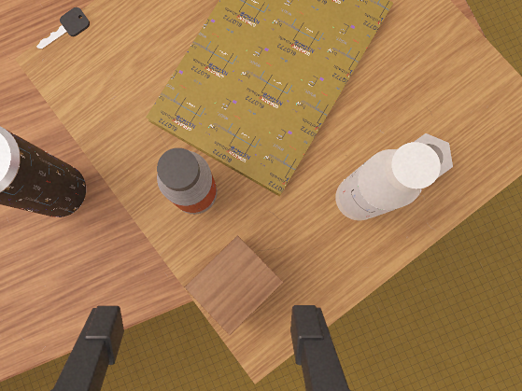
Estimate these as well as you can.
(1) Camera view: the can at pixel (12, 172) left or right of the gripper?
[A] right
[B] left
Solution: B
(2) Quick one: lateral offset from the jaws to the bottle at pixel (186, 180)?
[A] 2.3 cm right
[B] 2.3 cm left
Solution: B
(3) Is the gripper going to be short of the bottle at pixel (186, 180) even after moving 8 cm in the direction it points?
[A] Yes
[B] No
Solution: A
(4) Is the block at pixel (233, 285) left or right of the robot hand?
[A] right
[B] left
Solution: A
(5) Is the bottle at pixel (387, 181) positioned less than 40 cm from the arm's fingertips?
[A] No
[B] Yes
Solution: B
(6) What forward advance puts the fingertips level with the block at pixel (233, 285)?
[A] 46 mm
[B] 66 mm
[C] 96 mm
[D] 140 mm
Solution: D
